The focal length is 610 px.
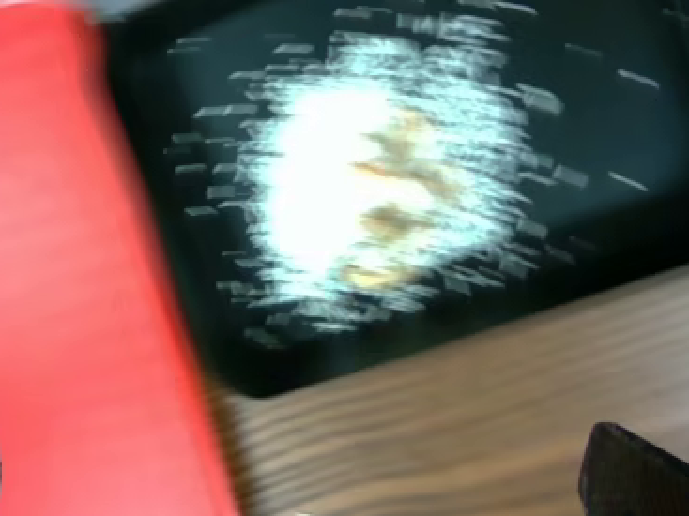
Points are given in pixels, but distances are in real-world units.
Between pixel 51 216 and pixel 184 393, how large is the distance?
0.394 feet

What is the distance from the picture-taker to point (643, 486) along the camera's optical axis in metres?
0.085

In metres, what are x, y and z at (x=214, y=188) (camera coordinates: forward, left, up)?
(0.304, 0.066, 0.035)

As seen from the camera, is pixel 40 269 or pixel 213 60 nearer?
pixel 213 60

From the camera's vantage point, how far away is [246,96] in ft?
0.960

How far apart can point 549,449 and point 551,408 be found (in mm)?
23

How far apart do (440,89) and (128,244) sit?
177 mm

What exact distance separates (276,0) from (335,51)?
3.7 cm

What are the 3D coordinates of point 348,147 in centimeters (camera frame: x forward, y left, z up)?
(29.1, -0.1, 5.3)

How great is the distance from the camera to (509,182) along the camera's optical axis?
0.293 metres

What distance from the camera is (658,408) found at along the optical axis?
0.315 meters

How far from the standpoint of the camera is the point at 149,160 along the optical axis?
0.297 metres

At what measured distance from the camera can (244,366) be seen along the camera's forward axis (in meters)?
0.314

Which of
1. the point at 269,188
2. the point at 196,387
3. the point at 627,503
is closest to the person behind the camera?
the point at 627,503

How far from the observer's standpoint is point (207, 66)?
291 mm

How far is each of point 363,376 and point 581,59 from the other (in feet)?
0.606

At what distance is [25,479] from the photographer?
0.351 meters

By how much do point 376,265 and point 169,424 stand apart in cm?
14.7

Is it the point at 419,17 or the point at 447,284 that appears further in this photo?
the point at 447,284

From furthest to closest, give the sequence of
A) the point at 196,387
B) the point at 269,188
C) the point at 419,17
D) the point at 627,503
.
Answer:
the point at 196,387
the point at 269,188
the point at 419,17
the point at 627,503

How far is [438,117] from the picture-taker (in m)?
0.287

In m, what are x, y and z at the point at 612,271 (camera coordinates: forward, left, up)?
(0.292, -0.122, -0.006)
